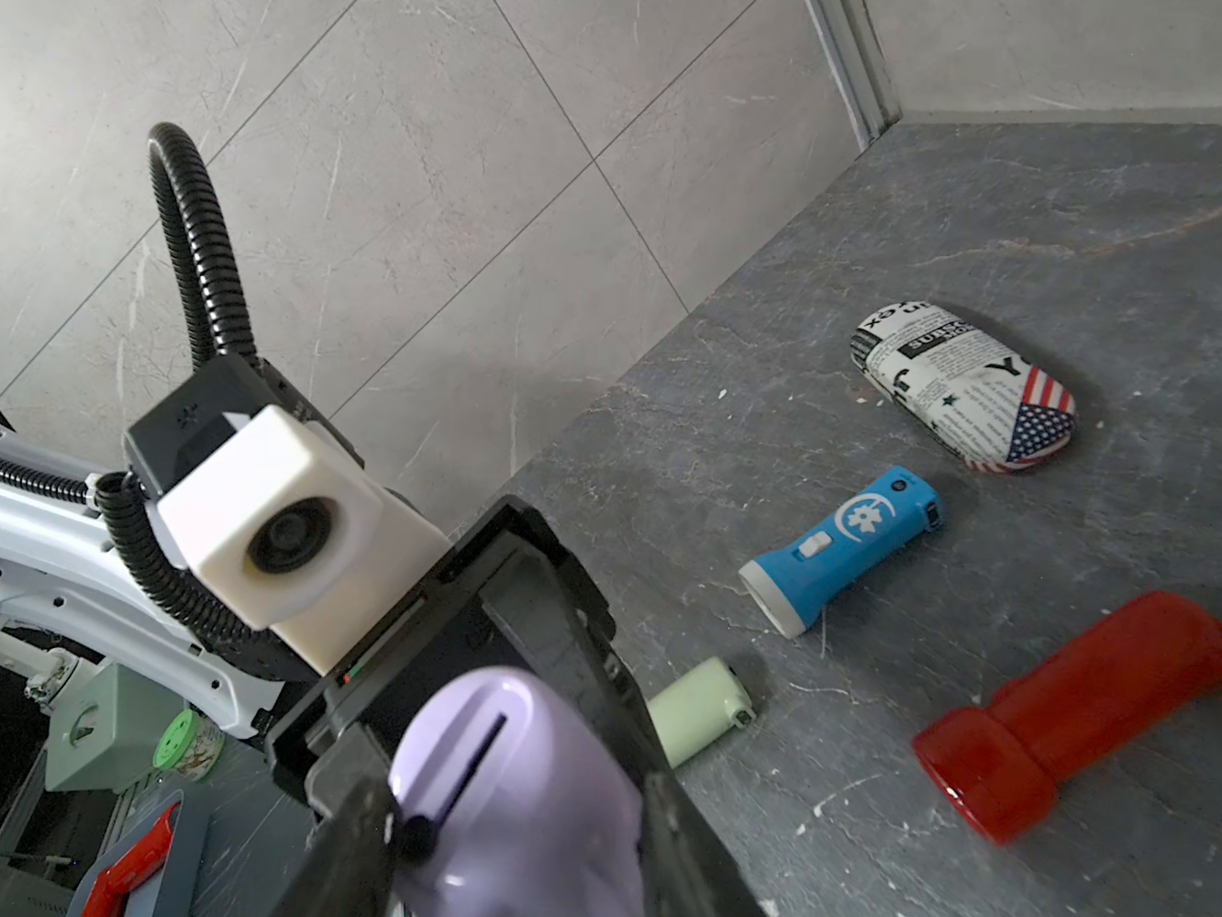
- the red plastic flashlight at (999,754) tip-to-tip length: 12 centimeters
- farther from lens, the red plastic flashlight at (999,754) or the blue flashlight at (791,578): the blue flashlight
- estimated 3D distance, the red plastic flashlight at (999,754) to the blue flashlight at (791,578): 12 centimeters
